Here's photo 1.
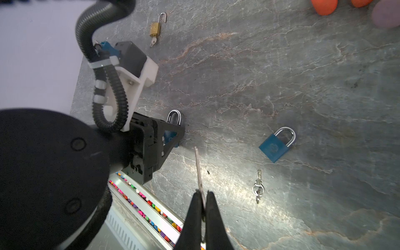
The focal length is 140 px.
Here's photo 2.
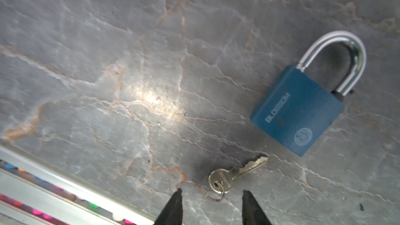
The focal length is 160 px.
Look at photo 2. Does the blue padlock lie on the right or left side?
Right.

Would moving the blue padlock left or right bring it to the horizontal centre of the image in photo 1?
Left.

